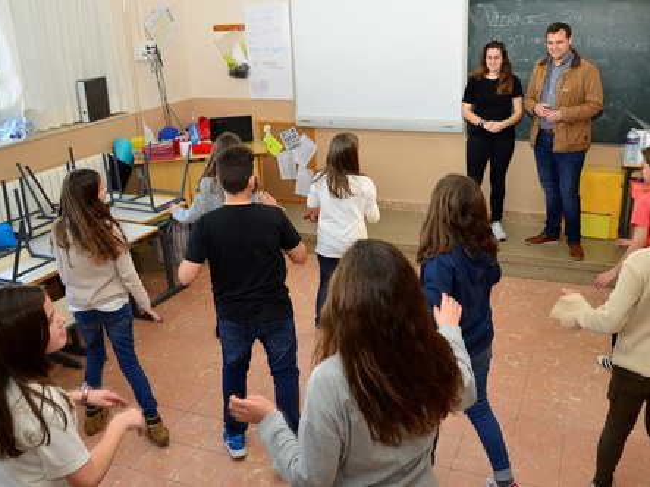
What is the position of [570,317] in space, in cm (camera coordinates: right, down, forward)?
(87, 26, 243)

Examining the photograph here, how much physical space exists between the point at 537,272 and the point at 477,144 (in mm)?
1072

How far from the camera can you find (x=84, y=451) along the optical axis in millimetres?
1807

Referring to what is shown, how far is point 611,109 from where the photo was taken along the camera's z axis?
17.2ft

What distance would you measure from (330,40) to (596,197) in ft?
8.58

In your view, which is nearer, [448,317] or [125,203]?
[448,317]

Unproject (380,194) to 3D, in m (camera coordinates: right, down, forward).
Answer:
(0.51, -0.45, 6.38)

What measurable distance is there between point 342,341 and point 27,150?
4.30 meters

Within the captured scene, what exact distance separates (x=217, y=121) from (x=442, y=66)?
2002 mm

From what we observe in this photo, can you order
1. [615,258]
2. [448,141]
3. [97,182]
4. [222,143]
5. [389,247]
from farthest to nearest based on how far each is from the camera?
[448,141], [615,258], [222,143], [97,182], [389,247]

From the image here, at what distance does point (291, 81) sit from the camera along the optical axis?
251 inches

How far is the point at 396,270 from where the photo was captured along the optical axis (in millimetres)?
1440

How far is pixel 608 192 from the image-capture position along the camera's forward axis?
5211 millimetres

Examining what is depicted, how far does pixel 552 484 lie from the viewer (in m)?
2.93

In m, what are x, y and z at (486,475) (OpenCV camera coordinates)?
(0.71, 1.02, 3.01)

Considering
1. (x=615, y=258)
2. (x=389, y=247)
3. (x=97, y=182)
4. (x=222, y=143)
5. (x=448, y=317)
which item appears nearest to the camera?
(x=389, y=247)

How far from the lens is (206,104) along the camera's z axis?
6847mm

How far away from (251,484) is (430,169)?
144 inches

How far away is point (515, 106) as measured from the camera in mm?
5036

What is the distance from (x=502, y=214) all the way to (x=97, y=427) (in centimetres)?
358

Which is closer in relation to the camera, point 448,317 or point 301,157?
point 448,317

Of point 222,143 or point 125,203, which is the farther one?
point 125,203

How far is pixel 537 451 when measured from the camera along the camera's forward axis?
316 cm
